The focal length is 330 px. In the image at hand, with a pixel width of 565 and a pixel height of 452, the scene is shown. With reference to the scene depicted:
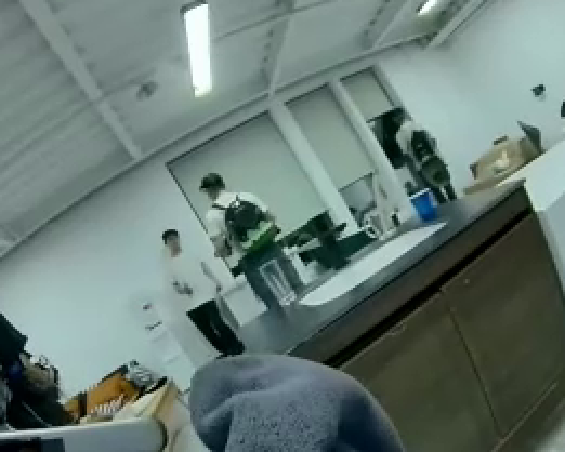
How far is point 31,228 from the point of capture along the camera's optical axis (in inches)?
138.84

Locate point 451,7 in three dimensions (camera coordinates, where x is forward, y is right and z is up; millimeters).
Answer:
(4420, 2509, 3431)

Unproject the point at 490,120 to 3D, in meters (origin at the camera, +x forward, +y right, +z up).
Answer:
(4.780, 3.272, 1.805)

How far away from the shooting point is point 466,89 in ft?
16.263

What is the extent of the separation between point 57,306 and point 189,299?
1.725 m

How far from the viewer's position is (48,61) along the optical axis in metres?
2.030

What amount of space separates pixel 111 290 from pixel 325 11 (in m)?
4.139

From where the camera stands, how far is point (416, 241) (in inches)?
31.76

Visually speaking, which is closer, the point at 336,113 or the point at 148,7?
the point at 148,7

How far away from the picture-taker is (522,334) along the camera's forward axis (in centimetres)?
67.7

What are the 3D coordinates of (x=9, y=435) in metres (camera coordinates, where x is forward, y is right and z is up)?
(0.116, -0.143, -0.100)

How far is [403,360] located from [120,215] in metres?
4.047

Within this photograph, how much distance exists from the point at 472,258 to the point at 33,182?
4002 millimetres

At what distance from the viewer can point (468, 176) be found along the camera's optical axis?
4.621m

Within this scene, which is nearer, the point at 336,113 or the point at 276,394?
the point at 276,394

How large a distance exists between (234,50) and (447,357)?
3679 mm

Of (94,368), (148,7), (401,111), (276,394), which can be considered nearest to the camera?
(276,394)

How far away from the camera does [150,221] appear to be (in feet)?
13.072

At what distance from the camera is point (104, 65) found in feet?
8.134

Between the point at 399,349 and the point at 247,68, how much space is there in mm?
4046

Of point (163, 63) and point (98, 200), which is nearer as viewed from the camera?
point (163, 63)

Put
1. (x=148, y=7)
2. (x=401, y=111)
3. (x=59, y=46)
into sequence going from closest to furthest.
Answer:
(x=59, y=46) < (x=148, y=7) < (x=401, y=111)

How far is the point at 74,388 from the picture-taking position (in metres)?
3.367
